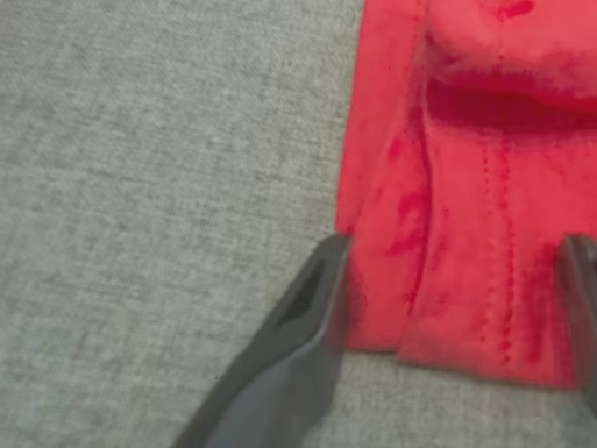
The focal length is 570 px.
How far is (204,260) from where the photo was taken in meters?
0.100

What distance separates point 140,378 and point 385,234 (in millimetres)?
44

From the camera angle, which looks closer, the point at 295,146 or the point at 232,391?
the point at 232,391

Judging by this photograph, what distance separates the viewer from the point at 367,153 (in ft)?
0.354

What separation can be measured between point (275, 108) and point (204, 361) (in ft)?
0.165

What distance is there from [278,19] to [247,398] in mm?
86

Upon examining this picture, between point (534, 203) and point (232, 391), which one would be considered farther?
point (534, 203)

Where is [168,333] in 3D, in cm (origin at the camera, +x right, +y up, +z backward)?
(-1.9, -1.7, -9.5)

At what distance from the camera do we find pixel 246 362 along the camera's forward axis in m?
0.079

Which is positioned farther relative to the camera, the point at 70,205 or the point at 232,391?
the point at 70,205

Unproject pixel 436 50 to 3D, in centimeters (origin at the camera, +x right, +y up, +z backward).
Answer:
(2.5, 3.2, -10.1)

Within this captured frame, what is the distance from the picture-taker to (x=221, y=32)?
0.127 metres

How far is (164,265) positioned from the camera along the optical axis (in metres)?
0.100

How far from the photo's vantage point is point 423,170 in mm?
103

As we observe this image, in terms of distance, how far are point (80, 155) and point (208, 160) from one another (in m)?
0.022

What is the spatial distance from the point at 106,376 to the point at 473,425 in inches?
2.16

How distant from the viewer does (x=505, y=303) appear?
0.090m

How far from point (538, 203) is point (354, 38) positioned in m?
0.055

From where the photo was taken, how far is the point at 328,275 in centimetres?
8.9

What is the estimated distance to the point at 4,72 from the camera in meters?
0.122

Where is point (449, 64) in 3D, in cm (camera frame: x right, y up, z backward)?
(2.7, 2.9, -10.0)
